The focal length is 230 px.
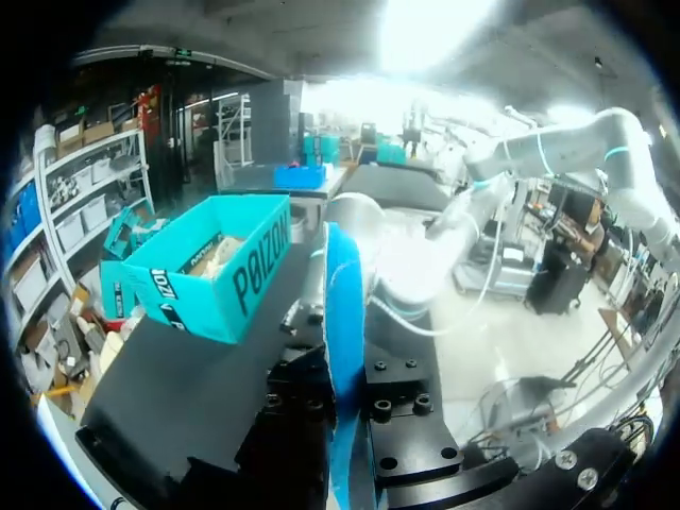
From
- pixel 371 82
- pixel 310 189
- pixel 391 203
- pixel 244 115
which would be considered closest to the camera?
pixel 391 203

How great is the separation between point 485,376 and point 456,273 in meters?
0.949

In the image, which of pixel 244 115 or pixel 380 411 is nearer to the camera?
pixel 380 411

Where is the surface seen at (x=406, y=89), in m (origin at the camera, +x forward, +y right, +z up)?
(4.057, 1.429, 4.103)

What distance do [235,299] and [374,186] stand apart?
1.210 m

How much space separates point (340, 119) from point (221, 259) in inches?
226.43

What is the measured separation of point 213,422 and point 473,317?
1.688 metres

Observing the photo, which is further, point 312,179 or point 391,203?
point 312,179

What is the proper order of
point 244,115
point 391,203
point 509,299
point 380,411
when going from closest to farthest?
point 380,411
point 391,203
point 509,299
point 244,115

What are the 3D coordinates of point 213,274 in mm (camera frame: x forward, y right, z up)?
(425, -289, -27)

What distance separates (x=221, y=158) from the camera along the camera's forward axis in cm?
315.5

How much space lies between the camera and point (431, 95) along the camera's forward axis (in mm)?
3919

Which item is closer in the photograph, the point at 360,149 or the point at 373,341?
the point at 373,341

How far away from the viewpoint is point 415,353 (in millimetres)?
392

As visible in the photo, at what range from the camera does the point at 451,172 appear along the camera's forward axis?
3888 mm

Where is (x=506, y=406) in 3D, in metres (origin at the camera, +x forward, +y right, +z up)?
(0.607, 0.664, -0.600)

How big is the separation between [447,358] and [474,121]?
4.557 ft

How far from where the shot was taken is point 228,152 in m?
3.228

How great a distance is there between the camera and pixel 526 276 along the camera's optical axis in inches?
57.55

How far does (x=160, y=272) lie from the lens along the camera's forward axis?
0.952ft

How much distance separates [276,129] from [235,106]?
8.815 ft

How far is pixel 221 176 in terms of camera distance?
127.79 inches

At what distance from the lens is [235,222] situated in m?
0.667
